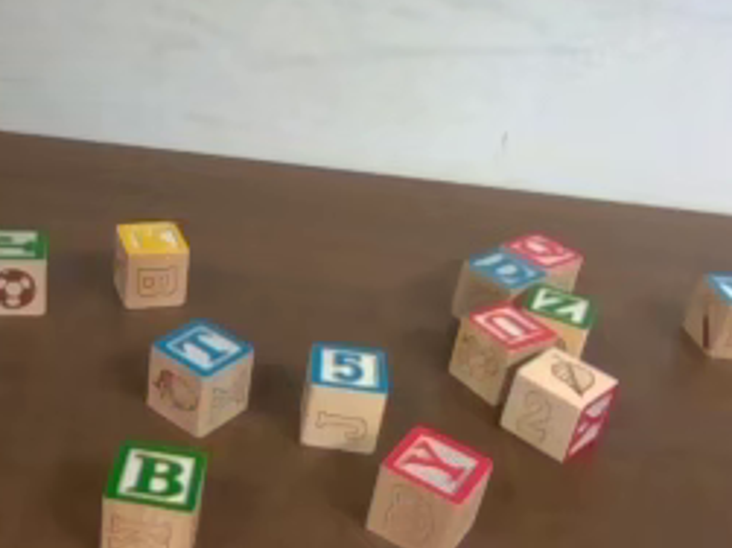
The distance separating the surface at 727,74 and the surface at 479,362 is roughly 0.298 meters.
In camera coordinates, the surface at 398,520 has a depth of 0.341 meters.
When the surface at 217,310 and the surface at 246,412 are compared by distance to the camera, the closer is the surface at 246,412.
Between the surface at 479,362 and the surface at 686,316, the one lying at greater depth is the surface at 686,316.
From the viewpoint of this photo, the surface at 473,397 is 0.435 meters away.
